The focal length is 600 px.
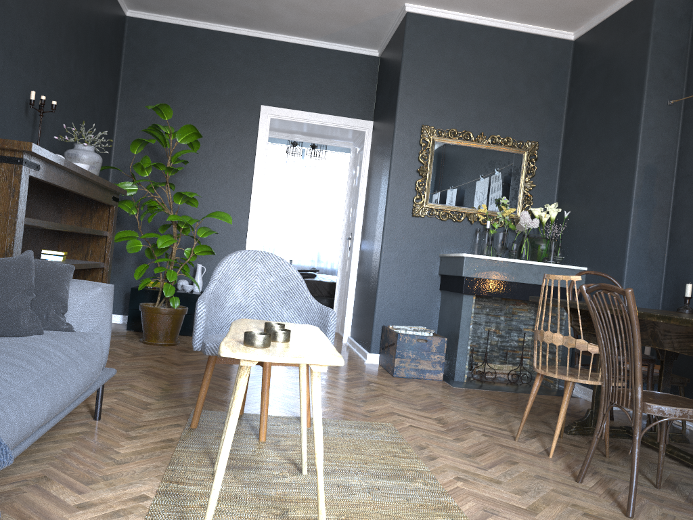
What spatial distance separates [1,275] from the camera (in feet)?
6.55

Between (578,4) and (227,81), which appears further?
(227,81)

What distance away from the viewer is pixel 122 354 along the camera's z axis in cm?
419

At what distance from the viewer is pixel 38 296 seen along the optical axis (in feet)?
7.31

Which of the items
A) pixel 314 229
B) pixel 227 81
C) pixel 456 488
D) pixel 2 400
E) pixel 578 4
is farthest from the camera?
pixel 314 229

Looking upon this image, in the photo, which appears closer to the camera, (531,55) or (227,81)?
(531,55)

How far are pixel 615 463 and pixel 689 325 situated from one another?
95 centimetres

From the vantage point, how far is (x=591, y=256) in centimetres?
459

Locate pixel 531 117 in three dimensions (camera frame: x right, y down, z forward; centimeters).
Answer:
(160, -131, 518)

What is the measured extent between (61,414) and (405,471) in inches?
49.7

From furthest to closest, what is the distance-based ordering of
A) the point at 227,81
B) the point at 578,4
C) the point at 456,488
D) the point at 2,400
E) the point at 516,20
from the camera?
the point at 227,81
the point at 516,20
the point at 578,4
the point at 456,488
the point at 2,400

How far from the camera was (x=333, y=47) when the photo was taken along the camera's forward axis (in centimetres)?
605

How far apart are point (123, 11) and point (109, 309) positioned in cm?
421

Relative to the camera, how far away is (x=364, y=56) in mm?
6112

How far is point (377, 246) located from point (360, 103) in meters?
1.77

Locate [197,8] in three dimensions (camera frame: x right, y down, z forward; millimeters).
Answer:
(-1371, -2408, 5536)

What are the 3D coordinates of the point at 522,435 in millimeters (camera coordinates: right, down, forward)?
(924, 866, 3144)

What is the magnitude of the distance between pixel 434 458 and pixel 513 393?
193 centimetres

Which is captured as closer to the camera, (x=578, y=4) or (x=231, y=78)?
(x=578, y=4)

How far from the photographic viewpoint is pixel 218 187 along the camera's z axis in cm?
593

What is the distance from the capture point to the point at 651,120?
415 centimetres

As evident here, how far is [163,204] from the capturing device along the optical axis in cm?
493

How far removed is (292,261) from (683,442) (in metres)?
8.06
